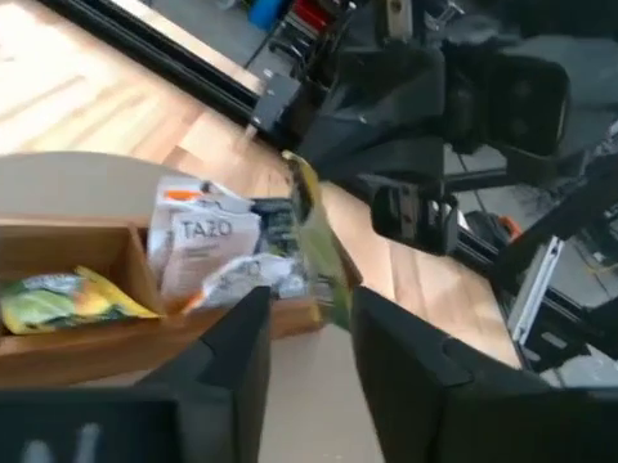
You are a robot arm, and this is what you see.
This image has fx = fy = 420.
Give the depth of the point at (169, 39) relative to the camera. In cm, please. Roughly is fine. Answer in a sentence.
The z-distance from the camera to the point at (169, 39) is 54 centimeters.
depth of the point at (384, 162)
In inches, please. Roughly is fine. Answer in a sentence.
In this image, the depth of the point at (384, 162) is roughly 8 inches.
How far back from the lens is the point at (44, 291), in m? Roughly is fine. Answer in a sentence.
The z-distance from the camera to the point at (44, 291) is 0.20 meters.
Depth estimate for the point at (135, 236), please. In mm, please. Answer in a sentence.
The z-distance from the camera to the point at (135, 236) is 238 millimeters.
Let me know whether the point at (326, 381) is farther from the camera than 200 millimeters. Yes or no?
Yes.
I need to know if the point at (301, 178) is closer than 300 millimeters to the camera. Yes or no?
Yes.
